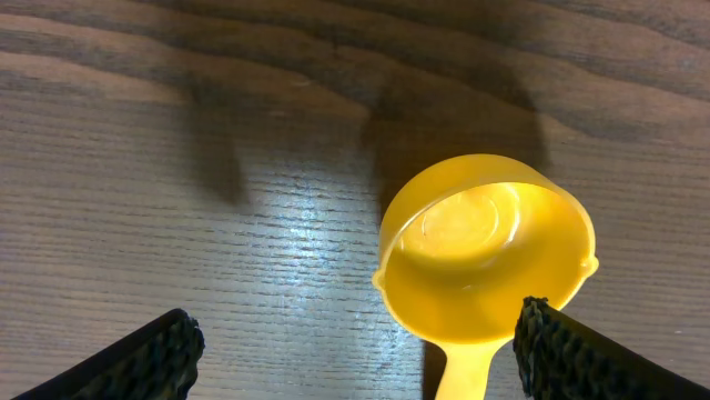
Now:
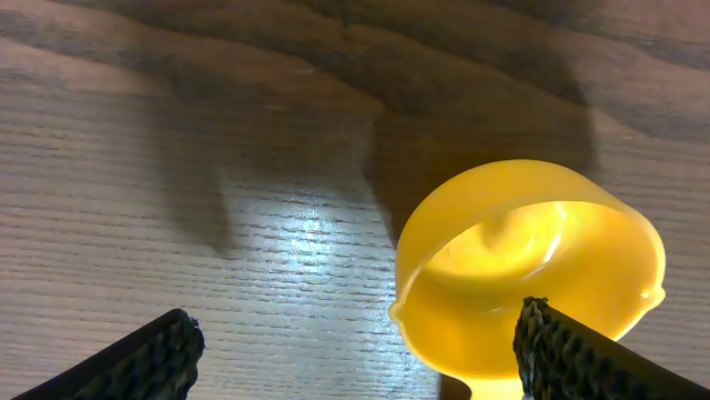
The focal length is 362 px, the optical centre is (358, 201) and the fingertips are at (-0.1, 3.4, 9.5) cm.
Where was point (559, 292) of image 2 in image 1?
[519, 269]
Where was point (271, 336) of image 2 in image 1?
[272, 315]
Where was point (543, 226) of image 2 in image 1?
[504, 212]
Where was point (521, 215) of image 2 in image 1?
[485, 201]
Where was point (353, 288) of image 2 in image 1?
[344, 270]
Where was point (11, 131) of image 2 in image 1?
[56, 134]
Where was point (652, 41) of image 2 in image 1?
[585, 59]
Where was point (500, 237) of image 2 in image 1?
[468, 221]
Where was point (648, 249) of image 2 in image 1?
[581, 225]
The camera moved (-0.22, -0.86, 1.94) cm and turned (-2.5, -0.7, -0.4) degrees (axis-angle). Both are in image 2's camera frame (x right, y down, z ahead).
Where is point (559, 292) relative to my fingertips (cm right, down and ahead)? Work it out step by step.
Same point in image 1: (519, 269)
Lens distortion: small
With the camera's turn undone = (519, 269) rotated by (2.5, 0.7, 0.4) degrees = (523, 254)
Shift in y = 254 - 292 = -38 px
Pixels from centre = 254 - 201 = 53 px
Depth = (focal length * move down - pixels from centre * move ahead) / shift = (362 * (-0.86) - 53 * 1.94) / (-38) = (-311.32 - 102.82) / (-38) = -414.14 / (-38) = 10.9 cm
Right of the camera = (x - centre x) * depth / focal length = (559 - 358) * 10.9 / 362 = 6.1 cm
Down from the camera = (y - centre y) * depth / focal length = (292 - 201) * 10.9 / 362 = 2.7 cm
Offset = (right, down, depth) - fingertips = (6.1, 2.7, 10.9) - (-0.1, 3.4, 9.5) = (6.2, -0.7, 1.4) cm
Between the fingers? no
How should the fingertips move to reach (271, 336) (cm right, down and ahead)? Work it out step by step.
Same point in image 1: (272, 315)
Lens distortion: small
With the camera's turn undone = (272, 315) rotated by (2.5, 0.7, 0.4) degrees = (277, 297)
Shift in y = 297 - 336 = -39 px
Pixels from centre = 297 - 201 = 96 px
Depth = (focal length * move down - pixels from centre * move ahead) / shift = (362 * (-0.86) - 96 * 1.94) / (-39) = (-311.32 - 186.24) / (-39) = -497.56 / (-39) = 12.8 cm
Right of the camera = (x - centre x) * depth / focal length = (271 - 358) * 12.8 / 362 = -3.1 cm
Down from the camera = (y - centre y) * depth / focal length = (336 - 201) * 12.8 / 362 = 4.8 cm
Offset = (right, down, depth) - fingertips = (-3.1, 4.8, 12.8) - (-0.1, 3.4, 9.5) = (-3.0, 1.4, 3.3) cm
Between the fingers? no
